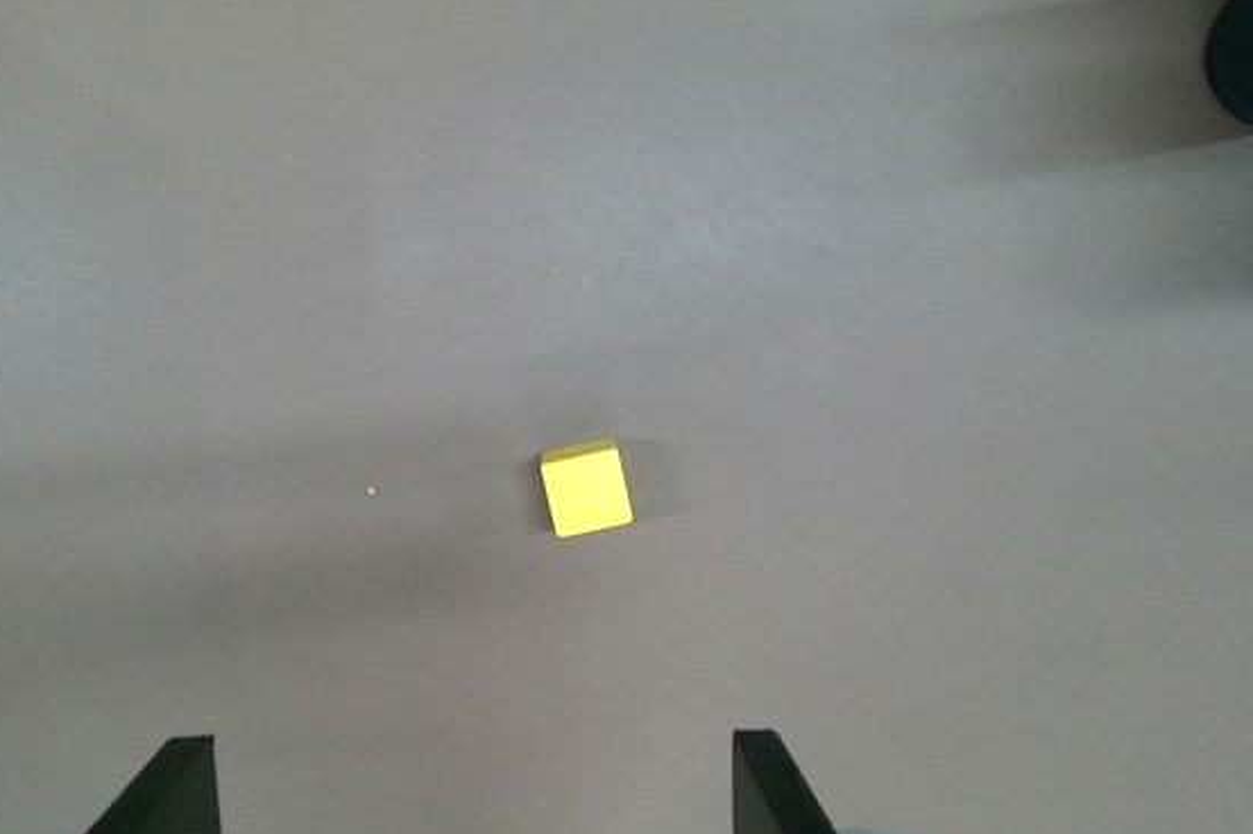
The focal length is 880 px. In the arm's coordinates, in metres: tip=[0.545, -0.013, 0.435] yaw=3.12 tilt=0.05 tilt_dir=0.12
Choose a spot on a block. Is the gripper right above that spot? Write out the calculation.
Block: at (587, 492)
Going straight down, the gripper lands at: (546, 438)
Gap right in the image ~ 0.027 m
Gap up in the image ~ -0.028 m
Image right, in the arm's axes = (cos(yaw), sin(yaw)) = (cos(3.12), sin(3.12)) = (-1.000, 0.022)
Image up, in the arm's axes = (-sin(yaw), cos(yaw)) = (-0.022, -1.000)
Move = gap right * image right + gap up * image up = 0.027 * (-1.000, 0.022) + (-0.028) * (-0.022, -1.000) = (-0.026, 0.029) m
Goal = tip + move = (0.545, -0.013) + (-0.026, 0.029) = (0.519, 0.016) m
Length of the move = sqrt((-0.026)**2 + 0.029**2) = 0.039 m
Lined up (within 0.02 m)? 0.039 >= 0.02, so no
